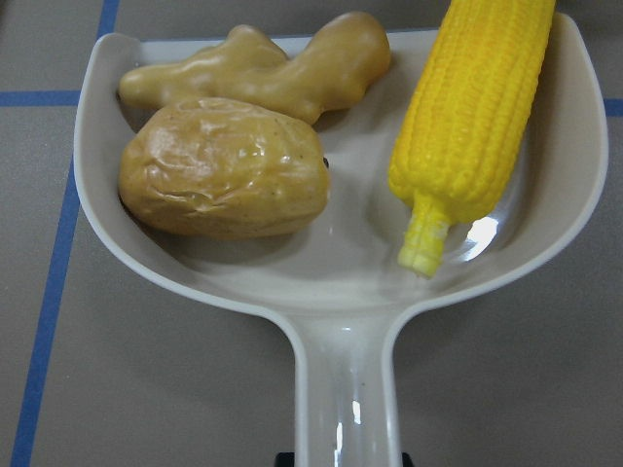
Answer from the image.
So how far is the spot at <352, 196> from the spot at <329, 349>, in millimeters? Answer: Roughly 91mm.
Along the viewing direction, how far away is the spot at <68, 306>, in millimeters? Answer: Looks like 236mm.
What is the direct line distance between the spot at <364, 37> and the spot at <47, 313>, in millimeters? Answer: It's about 211mm.
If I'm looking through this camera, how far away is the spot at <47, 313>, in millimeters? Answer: About 236mm.
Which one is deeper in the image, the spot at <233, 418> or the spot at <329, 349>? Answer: The spot at <233, 418> is the more distant one.
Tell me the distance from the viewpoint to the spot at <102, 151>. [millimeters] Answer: Approximately 200mm.
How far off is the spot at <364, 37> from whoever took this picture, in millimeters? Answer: It's 208mm away.
